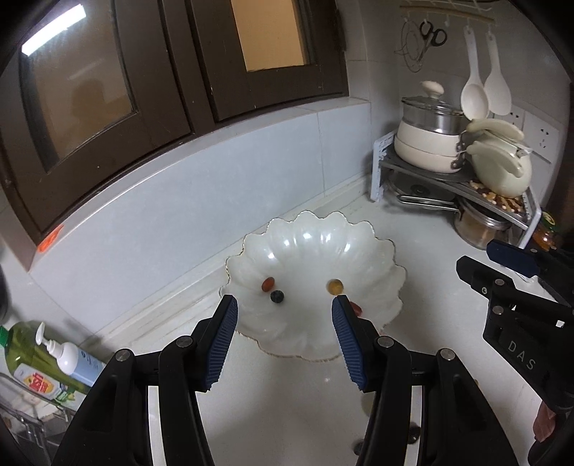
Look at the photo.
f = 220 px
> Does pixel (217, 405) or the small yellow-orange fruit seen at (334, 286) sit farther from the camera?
The small yellow-orange fruit seen at (334, 286) lies farther out.
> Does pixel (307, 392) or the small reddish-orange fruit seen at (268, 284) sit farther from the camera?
The small reddish-orange fruit seen at (268, 284) lies farther out.
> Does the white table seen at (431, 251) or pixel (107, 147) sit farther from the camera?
The white table seen at (431, 251) lies farther out.
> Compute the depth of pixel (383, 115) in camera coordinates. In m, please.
It's roughly 0.478 metres from the lens.
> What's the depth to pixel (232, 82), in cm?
Pixel (232, 82) sits about 30.2 centimetres away.
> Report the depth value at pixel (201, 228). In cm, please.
Looks like 34.8 centimetres.
